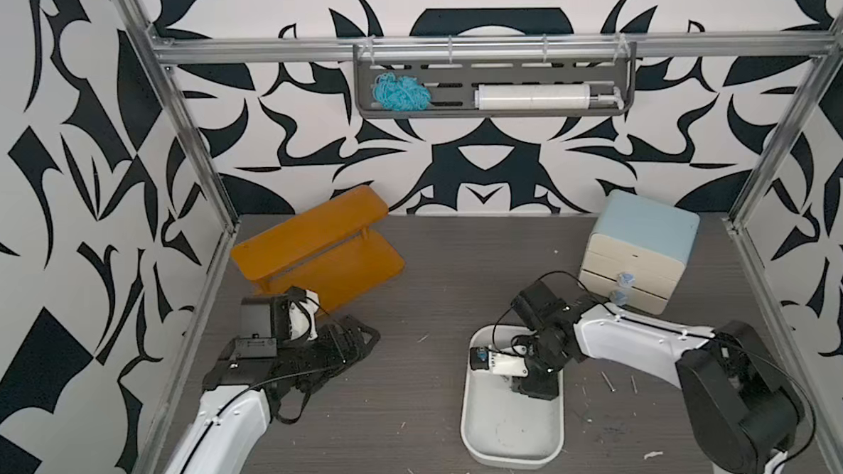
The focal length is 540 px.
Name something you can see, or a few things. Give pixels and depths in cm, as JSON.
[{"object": "blue white drawer box", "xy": [637, 253], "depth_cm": 96.8}, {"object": "teal scrunchie", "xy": [402, 93], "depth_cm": 91.9}, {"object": "white roll", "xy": [488, 97], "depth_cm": 91.6}]
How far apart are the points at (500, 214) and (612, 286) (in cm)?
32.9
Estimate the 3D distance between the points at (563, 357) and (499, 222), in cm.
52.6
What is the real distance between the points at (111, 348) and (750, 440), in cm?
90.9
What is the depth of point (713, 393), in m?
0.518
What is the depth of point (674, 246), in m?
0.967
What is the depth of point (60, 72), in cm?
75.2
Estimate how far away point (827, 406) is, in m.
0.985
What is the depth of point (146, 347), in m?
0.954
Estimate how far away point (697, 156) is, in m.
1.144
